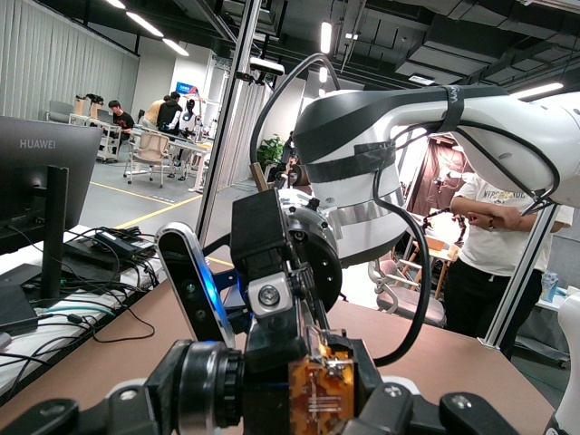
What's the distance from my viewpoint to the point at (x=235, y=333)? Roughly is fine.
30 cm.

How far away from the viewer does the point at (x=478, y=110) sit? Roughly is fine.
41 cm.

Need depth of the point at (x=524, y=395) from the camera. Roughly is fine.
105 cm.

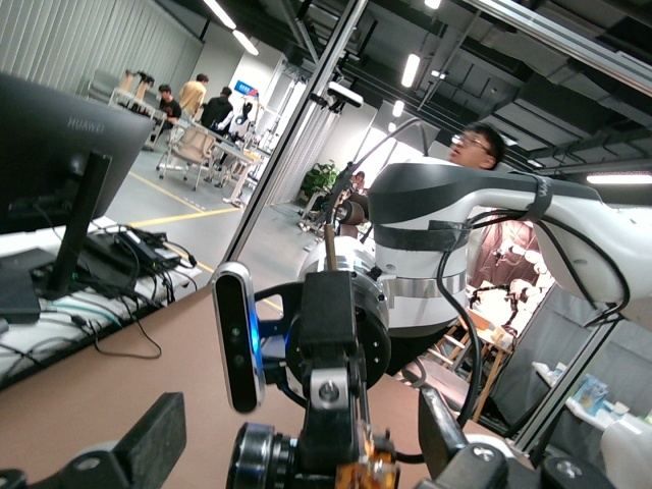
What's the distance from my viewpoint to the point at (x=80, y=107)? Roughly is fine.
79 cm.

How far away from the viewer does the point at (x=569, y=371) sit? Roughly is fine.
134 cm.

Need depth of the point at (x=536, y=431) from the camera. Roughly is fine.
134 cm.

